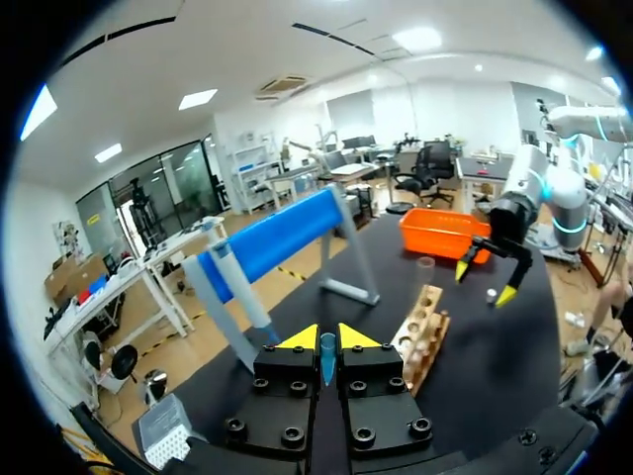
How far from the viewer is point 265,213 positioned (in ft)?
13.49

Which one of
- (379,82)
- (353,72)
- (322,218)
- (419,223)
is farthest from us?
(379,82)

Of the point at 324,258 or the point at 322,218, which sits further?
the point at 324,258

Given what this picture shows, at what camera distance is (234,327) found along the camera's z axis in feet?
0.78

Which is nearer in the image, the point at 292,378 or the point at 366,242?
the point at 292,378

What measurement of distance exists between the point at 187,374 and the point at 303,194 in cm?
424.8

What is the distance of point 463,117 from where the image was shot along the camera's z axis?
3.28 meters

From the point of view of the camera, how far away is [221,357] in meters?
0.39

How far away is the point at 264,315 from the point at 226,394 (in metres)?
0.24

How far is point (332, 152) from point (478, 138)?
145.29 inches

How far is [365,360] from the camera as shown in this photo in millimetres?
85

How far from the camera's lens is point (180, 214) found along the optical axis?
4481 millimetres

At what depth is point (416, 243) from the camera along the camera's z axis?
594 millimetres

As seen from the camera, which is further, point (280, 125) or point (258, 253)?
point (280, 125)

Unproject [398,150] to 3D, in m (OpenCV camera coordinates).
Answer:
(0.899, -1.236, 2.365)

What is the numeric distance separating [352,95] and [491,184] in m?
4.23

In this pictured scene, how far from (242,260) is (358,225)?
2.46 m

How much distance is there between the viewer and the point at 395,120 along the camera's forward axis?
4.42m

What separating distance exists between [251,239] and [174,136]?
582.6cm

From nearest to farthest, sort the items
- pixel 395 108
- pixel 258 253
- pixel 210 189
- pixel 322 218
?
pixel 258 253 → pixel 322 218 → pixel 395 108 → pixel 210 189

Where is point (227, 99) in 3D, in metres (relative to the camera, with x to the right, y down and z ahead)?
(-1.952, -2.923, 3.018)

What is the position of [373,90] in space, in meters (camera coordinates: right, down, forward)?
(1.199, -4.112, 4.257)

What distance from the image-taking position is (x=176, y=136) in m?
3.76
